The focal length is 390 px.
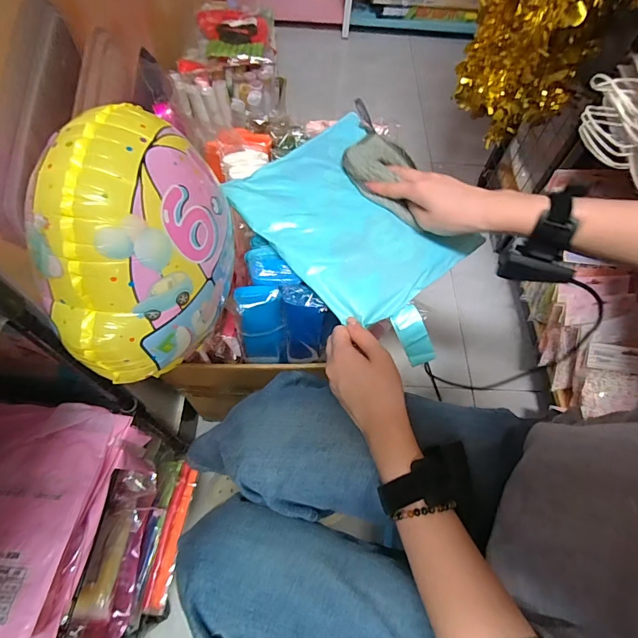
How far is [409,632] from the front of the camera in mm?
335

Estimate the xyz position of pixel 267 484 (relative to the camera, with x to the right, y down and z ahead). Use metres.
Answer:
(-0.047, 0.151, 0.358)

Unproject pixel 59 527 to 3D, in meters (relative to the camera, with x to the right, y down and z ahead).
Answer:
(-0.254, 0.204, 0.383)

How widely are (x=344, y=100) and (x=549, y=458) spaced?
2288 millimetres

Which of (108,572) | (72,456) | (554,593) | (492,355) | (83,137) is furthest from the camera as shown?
(492,355)

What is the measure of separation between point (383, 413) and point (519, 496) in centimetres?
15.1

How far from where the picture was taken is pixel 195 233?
303mm

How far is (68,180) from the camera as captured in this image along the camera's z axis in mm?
248

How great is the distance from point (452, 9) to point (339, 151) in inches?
74.80

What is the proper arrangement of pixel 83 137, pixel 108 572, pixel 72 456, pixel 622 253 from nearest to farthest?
1. pixel 83 137
2. pixel 622 253
3. pixel 72 456
4. pixel 108 572

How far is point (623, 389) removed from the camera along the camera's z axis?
76.2 centimetres

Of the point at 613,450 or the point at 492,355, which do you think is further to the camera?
the point at 492,355

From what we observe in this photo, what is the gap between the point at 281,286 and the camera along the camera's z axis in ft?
1.426

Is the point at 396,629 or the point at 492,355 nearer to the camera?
the point at 396,629

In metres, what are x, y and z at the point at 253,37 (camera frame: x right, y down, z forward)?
(-0.110, -0.476, 0.663)

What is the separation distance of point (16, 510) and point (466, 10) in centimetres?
240.1

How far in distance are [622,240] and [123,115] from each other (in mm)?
433

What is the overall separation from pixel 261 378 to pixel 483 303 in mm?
685

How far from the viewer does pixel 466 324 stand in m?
1.026

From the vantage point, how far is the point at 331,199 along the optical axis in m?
0.476

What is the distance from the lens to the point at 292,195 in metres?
0.473

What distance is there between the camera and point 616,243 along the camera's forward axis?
36.2cm
